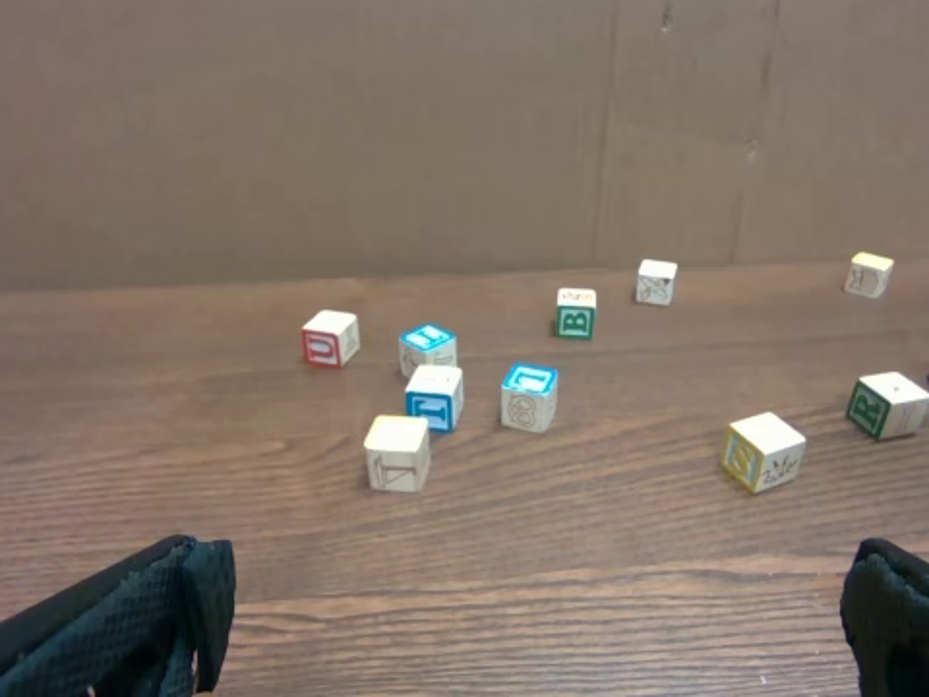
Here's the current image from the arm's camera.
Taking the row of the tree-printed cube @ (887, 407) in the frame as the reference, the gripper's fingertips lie below it.
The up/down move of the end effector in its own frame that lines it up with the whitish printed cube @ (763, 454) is 12.8cm down.
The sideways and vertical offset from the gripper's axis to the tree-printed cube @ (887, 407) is 23.2cm right and 13.1cm down.
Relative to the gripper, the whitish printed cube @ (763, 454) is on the right.
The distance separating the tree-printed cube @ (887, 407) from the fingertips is 37.4cm.
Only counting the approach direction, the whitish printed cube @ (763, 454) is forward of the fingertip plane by 21.0cm.
